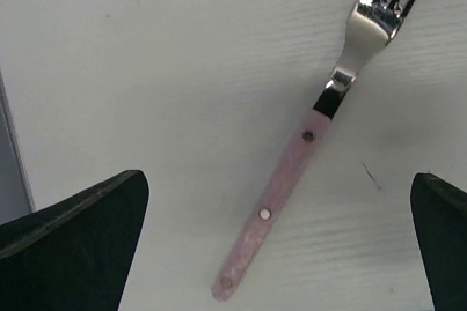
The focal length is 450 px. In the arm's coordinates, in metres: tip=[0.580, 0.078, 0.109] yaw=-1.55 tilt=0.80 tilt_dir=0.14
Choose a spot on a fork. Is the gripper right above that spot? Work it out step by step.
Fork: pixel (335, 95)
Where the gripper would land: (304, 150)
Error right in the picture ≈ 0.015 m
Error up in the picture ≈ 0.028 m
Picture right, in the arm's axes = (cos(yaw), sin(yaw)) = (cos(-1.55), sin(-1.55)) = (0.021, -1.000)
Picture up, in the arm's axes = (-sin(yaw), cos(yaw)) = (1.000, 0.021)
Move = error right × picture right + error up × picture up = 0.015 × (0.021, -1.000) + 0.028 × (1.000, 0.021) = (0.028, -0.014) m
Goal = tip + move = (0.580, 0.078) + (0.028, -0.014) = (0.608, 0.064) m
Distance to move = √(0.028² + (-0.014)²) = 0.031 m
Lined up (within 0.02 m)? 0.031 ≥ 0.02, so no
